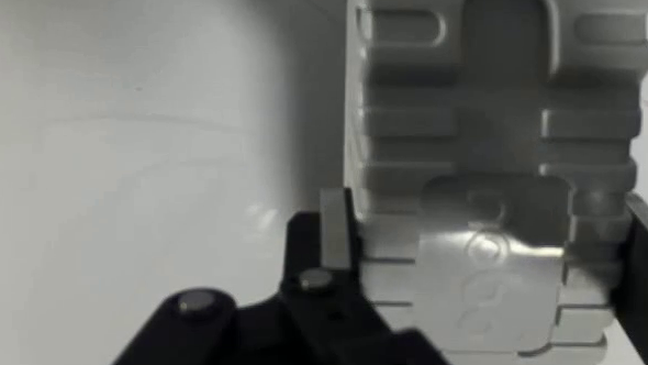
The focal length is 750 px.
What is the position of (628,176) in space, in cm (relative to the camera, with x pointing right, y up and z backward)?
(6.1, 0.1, -14.8)

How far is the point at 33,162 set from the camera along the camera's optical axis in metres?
0.240

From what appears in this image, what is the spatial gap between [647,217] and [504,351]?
1.59 inches

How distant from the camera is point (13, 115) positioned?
23.8 cm

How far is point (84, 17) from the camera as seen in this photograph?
0.781 feet

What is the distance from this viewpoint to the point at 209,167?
249mm

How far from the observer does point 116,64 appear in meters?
0.241

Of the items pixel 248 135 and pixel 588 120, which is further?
pixel 248 135

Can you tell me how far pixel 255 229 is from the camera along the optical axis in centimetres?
25.3

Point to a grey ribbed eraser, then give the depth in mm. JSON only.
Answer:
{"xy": [505, 90], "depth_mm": 143}

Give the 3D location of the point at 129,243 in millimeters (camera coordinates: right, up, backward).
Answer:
(-63, -20, -248)

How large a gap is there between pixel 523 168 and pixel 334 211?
3.9cm

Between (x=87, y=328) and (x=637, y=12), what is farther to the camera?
(x=87, y=328)

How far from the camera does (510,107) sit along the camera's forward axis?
14.4 centimetres

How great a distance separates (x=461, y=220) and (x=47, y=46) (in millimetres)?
153

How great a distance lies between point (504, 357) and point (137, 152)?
13.9cm

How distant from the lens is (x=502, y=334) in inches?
6.20
